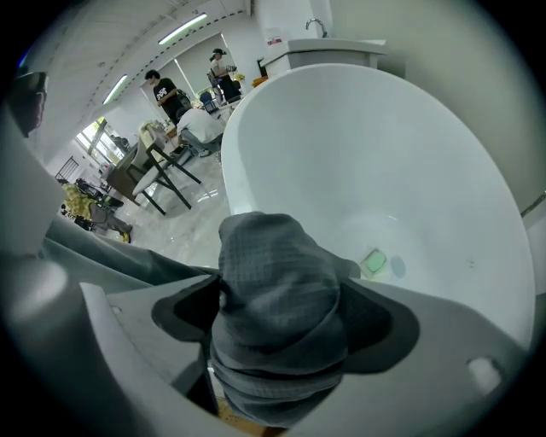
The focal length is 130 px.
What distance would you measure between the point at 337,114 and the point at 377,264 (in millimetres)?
588

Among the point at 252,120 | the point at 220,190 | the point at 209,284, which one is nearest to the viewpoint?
the point at 209,284

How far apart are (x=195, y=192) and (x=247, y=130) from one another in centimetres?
133.5

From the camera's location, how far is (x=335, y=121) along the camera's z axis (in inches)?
14.16

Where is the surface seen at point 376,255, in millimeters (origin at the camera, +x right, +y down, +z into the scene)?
(425, 171, 447)

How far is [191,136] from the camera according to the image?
1.38 meters

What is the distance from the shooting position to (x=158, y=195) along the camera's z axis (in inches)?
63.20

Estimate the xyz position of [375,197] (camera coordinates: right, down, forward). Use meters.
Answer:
(0.435, -0.075, 0.475)

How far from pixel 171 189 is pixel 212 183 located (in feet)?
2.80

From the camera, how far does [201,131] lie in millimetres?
1339

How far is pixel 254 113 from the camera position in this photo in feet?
0.81

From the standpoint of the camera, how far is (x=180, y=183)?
4.992 feet

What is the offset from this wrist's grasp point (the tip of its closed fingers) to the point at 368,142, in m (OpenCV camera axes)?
(0.356, -0.324, 0.280)

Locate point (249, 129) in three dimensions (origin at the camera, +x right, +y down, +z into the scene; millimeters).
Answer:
(-53, -176, 235)

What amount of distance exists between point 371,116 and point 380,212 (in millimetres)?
399

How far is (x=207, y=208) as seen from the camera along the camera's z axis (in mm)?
1093

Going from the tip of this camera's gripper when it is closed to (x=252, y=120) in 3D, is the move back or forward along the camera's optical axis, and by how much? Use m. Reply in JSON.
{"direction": "forward", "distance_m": 0.137}

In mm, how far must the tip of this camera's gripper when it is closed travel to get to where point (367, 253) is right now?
542

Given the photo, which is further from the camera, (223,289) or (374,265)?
(374,265)

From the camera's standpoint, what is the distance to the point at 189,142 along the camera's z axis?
148.8cm

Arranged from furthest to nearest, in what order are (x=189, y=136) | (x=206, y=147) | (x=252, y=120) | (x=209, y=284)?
(x=206, y=147) > (x=189, y=136) > (x=252, y=120) > (x=209, y=284)

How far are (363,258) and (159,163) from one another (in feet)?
5.62

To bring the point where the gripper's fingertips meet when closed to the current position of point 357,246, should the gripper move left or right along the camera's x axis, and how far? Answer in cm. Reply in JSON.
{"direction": "right", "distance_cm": 35.4}

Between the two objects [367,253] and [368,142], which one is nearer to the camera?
[368,142]

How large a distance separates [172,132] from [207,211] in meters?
3.17

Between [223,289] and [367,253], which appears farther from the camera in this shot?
[367,253]

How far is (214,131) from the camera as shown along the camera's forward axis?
4.673ft
